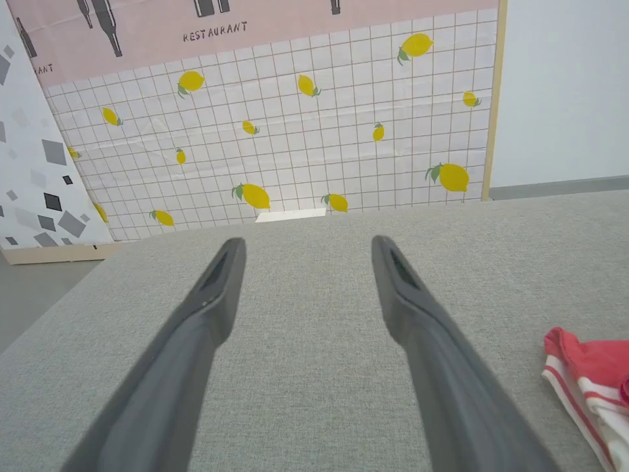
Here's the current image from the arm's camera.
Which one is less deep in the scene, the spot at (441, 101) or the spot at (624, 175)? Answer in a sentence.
Of the spot at (441, 101) and the spot at (624, 175), the one in front from the camera's view is the spot at (441, 101).

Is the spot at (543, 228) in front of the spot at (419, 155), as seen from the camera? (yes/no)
yes

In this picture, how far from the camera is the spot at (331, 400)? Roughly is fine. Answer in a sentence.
In camera coordinates, the spot at (331, 400) has a depth of 0.23 m.

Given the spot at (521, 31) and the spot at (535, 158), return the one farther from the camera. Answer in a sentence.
Comparing the spot at (521, 31) with the spot at (535, 158), the object at greater depth is the spot at (535, 158).

